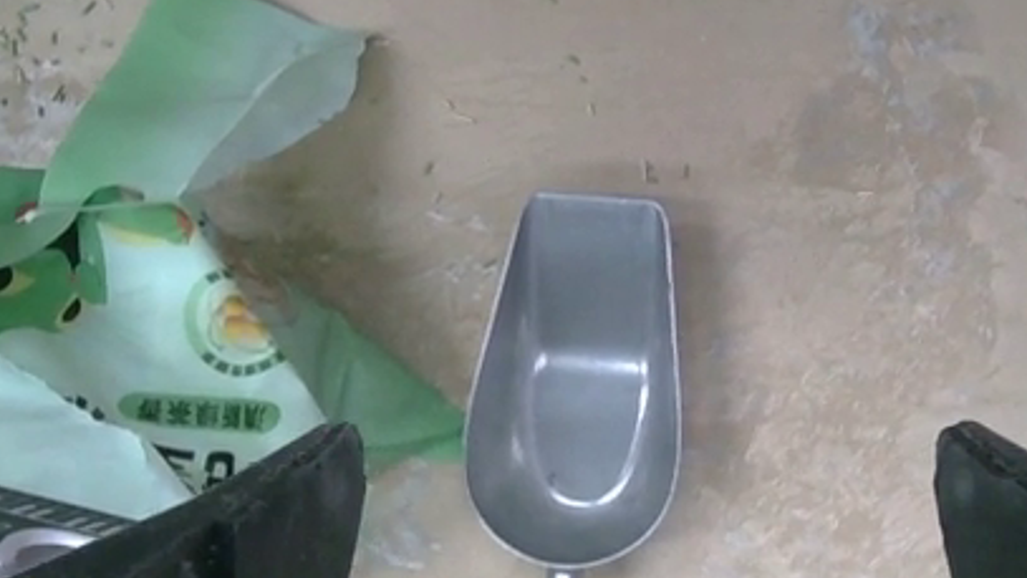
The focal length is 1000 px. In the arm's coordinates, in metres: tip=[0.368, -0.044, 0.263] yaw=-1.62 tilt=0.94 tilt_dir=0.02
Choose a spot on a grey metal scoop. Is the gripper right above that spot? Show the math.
Grey metal scoop: pixel (576, 387)
Where the gripper would land: (715, 404)
Error right in the image ≈ -0.054 m
Error up in the image ≈ 0.007 m
Image right, in the arm's axes = (cos(yaw), sin(yaw)) = (cos(-1.62), sin(-1.62)) = (-0.049, -0.999)
Image up, in the arm's axes = (-sin(yaw), cos(yaw)) = (0.999, -0.049)
Move = error right · image right + error up · image up = -0.054 · (-0.049, -0.999) + 0.007 · (0.999, -0.049) = (0.010, 0.054) m
Target = tip + move = (0.368, -0.044) + (0.010, 0.054) = (0.378, 0.010) m
Length of the move = √(0.010² + 0.054²) = 0.055 m
Lined up (within 0.02 m)? 0.055 ≥ 0.02, so no
